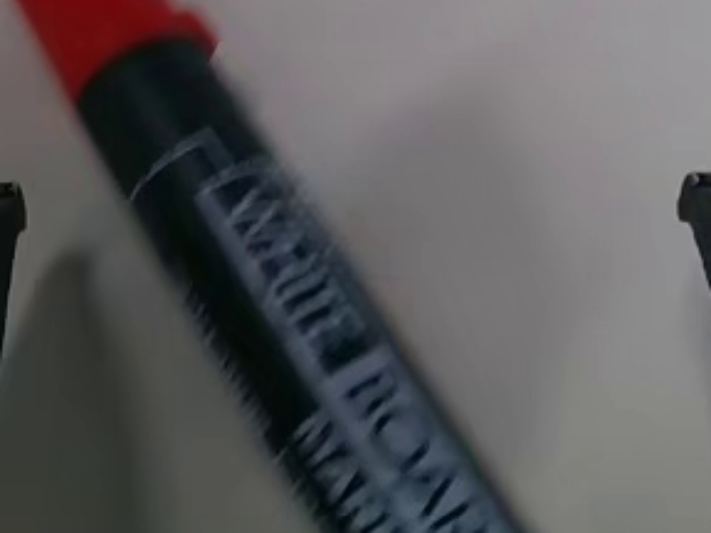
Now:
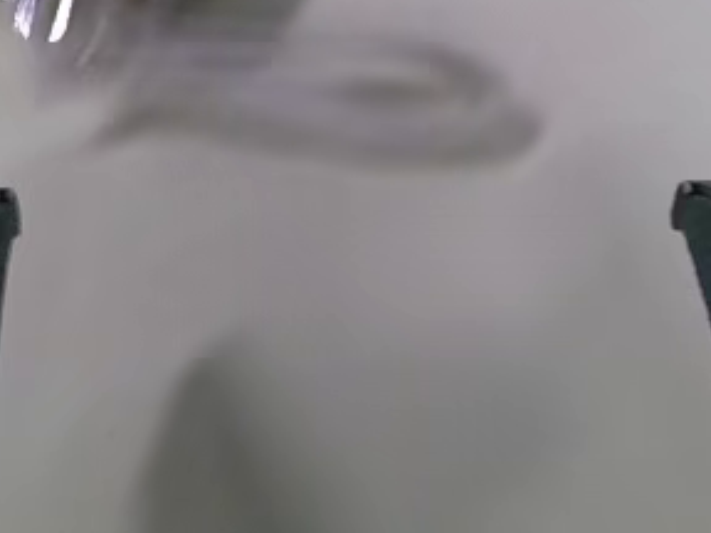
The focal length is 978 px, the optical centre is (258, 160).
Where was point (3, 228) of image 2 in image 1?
on the gripper
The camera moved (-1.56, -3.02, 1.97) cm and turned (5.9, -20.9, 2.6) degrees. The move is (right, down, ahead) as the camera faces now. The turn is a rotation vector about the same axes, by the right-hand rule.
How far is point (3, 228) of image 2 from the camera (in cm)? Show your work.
Same point in image 1: it moves with the camera, so can't triangulate
Depth by eye ≈ 9.6 cm
